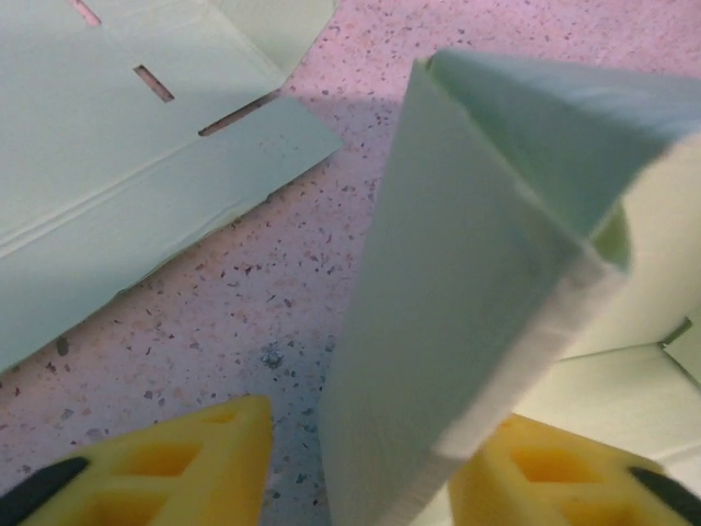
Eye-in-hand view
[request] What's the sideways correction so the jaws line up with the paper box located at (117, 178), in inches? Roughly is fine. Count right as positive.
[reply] -3
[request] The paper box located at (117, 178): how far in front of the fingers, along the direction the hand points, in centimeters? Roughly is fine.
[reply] 8
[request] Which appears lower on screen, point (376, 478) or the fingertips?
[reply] point (376, 478)
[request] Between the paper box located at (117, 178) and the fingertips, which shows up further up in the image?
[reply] the paper box located at (117, 178)
